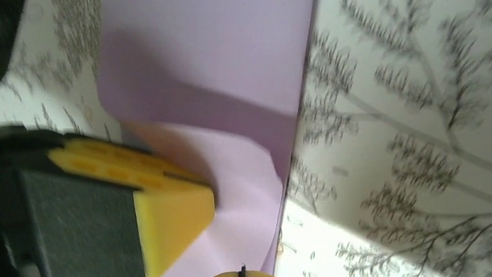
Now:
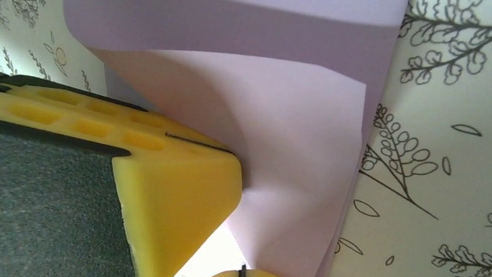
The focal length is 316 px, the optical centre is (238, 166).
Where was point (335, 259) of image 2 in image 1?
[281, 257]
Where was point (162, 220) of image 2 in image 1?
[161, 229]
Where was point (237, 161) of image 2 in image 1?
[210, 191]
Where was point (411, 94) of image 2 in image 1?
[309, 149]
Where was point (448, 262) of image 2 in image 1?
[344, 253]
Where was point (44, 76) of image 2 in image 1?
[74, 125]
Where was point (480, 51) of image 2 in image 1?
[339, 127]
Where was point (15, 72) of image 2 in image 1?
[51, 122]
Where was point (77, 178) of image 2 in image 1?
[111, 203]
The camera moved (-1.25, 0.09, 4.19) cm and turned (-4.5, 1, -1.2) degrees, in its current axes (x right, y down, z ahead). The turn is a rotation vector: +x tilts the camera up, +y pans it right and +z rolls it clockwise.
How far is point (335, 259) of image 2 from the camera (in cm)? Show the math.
In image 1: (281, 257)
Lens distortion: small
Without the rotation = (281, 257) rotated by (4.5, -1, 1.2) degrees = (273, 231)
Disparity in x = 273 − 335 = -62 px
Pixels from centre = 273 − 238 = 35 px
Depth = (focal length × move right − pixels from centre × move ahead) / disparity = (316 × (-1.25) − 35 × 4.19) / (-62) = (-395 − 146.65) / (-62) = -541.65 / (-62) = 8.7 cm
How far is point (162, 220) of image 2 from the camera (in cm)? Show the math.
In image 1: (161, 229)
Lens distortion: small
Without the rotation = (161, 229) rotated by (4.5, -1, 1.2) degrees = (155, 202)
Disparity in y = 202 − 220 = -18 px
Pixels from centre = 202 − 166 = 36 px
Depth = (focal length × move down − pixels from centre × move ahead) / disparity = (316 × 0.09 − 36 × 4.19) / (-18) = (28.44 − 150.84) / (-18) = -122.4 / (-18) = 6.8 cm
